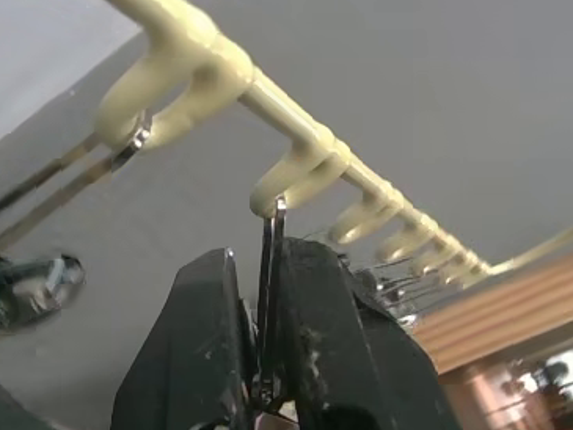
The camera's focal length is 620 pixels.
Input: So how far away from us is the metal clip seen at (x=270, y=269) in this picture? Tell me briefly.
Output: The depth of the metal clip seen at (x=270, y=269) is 0.09m.
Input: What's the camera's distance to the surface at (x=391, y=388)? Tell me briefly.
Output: The camera is separated from the surface at (x=391, y=388) by 0.07m.
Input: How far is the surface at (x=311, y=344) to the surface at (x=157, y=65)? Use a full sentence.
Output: As the crow flies, the surface at (x=311, y=344) to the surface at (x=157, y=65) is 0.05m.
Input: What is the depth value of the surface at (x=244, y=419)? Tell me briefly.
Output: The depth at the surface at (x=244, y=419) is 0.07m.
